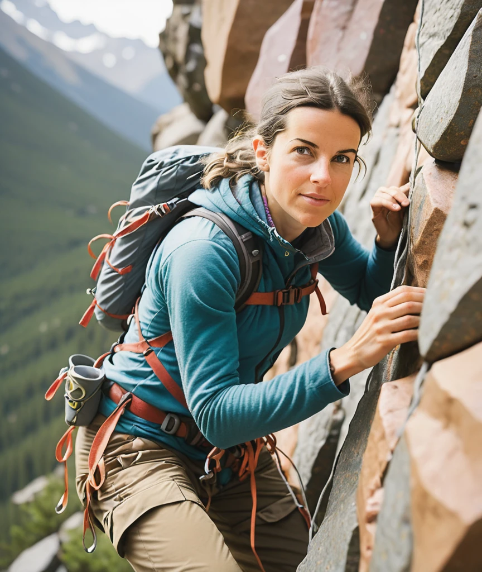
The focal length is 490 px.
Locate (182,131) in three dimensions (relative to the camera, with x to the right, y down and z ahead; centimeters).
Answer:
(-116, -305, 977)

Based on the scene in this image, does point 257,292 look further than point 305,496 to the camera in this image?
No

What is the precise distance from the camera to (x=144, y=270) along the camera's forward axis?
2.20 m

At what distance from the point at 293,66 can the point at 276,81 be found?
113 inches

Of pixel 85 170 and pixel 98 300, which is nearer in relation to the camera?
pixel 98 300

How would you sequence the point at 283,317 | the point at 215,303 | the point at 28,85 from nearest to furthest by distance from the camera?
the point at 215,303
the point at 283,317
the point at 28,85

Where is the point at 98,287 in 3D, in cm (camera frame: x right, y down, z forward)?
(-67, 1, 232)

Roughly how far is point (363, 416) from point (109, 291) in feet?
4.10

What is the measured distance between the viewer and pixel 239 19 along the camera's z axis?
575cm

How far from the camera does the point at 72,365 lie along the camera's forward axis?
2.16 m

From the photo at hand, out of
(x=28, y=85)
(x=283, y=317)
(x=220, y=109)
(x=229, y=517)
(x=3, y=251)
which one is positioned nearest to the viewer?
(x=283, y=317)

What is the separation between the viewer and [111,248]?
7.45ft

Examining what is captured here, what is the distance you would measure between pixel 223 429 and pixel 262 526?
103 cm

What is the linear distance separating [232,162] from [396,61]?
2230 millimetres

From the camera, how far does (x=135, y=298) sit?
2264 millimetres

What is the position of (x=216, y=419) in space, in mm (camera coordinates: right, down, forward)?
(-78, 416, 1542)

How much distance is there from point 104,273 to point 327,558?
1511 millimetres

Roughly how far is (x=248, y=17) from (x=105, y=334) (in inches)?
459

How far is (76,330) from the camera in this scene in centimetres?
1577

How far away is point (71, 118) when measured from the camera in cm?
2373

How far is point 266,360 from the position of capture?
2061 millimetres

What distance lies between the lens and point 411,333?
128 cm

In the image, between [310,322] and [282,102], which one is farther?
[310,322]
